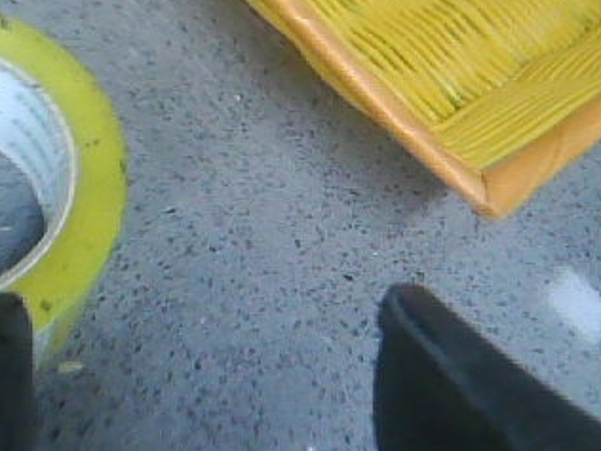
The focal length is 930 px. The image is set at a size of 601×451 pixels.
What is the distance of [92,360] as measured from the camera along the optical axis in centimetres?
29.1

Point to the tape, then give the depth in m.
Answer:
[99, 174], 0.267 m

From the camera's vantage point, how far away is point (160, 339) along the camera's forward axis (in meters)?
0.30

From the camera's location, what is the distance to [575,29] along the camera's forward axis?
41.1cm

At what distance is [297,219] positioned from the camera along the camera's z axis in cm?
33.6

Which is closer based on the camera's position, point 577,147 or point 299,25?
point 299,25

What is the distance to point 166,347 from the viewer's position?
30.1cm

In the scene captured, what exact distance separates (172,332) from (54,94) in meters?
0.09

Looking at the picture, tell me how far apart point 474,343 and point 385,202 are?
25.2 cm

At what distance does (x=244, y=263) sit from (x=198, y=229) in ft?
0.06

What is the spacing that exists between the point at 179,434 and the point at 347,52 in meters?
0.13

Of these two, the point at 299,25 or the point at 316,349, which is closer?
the point at 299,25

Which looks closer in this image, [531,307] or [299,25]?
[299,25]

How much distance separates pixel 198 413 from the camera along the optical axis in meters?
0.30

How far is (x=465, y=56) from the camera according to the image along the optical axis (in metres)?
0.38

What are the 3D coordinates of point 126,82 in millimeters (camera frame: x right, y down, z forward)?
(-63, -52, 335)

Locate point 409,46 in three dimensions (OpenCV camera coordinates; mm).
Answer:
(43, -71, 374)

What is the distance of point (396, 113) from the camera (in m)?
0.29
